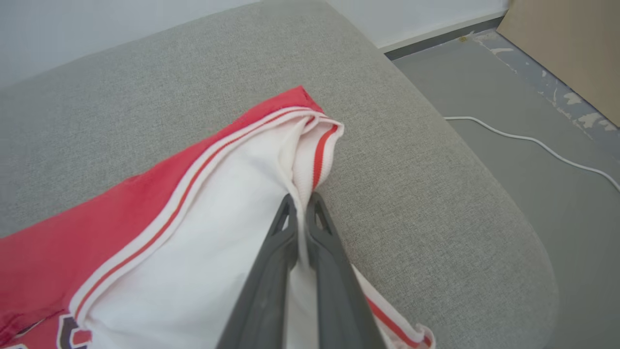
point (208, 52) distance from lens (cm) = 27.5
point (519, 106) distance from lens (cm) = 60.9
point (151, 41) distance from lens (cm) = 29.6
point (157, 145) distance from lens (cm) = 20.5
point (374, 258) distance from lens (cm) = 16.3
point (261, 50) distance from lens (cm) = 27.5
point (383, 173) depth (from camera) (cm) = 19.4
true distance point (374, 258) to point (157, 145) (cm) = 20.0
